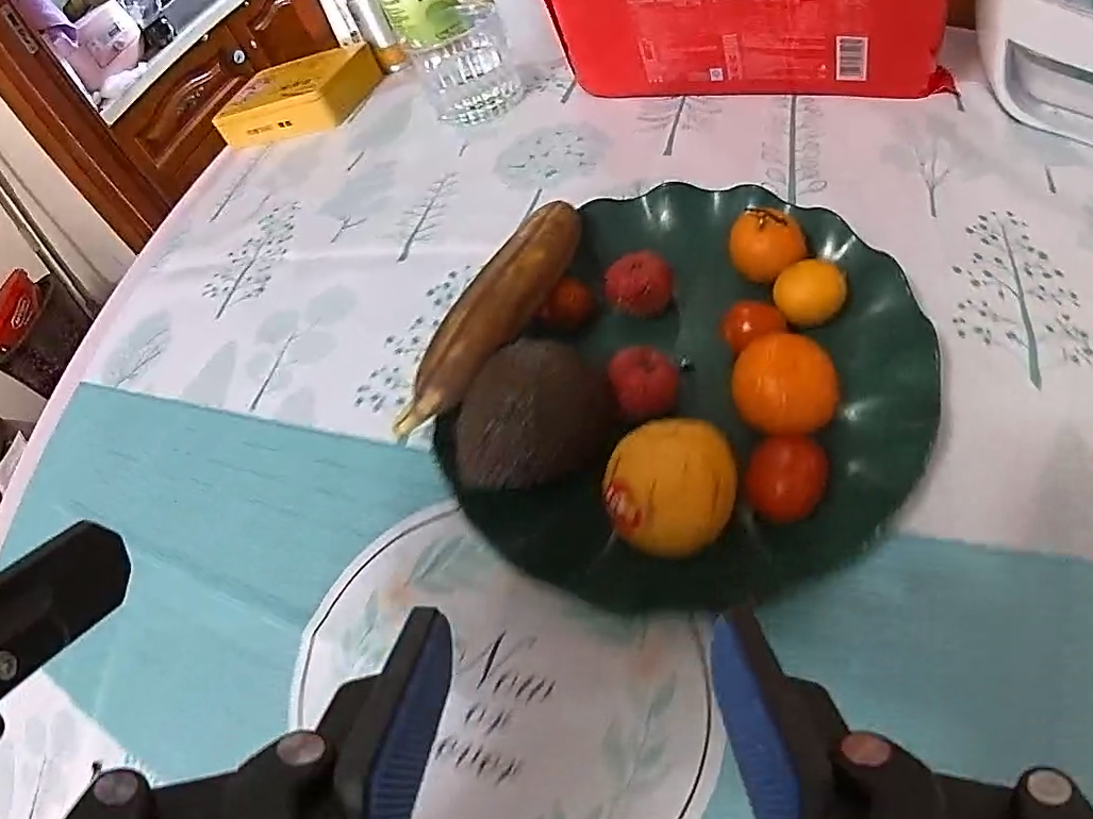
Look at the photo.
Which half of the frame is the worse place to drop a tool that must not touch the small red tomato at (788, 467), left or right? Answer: right
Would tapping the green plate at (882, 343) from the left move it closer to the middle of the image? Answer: no
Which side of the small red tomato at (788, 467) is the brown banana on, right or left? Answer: left
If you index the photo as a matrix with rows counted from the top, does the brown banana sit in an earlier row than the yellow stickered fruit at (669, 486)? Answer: yes
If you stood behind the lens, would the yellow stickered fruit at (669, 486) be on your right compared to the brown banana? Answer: yes
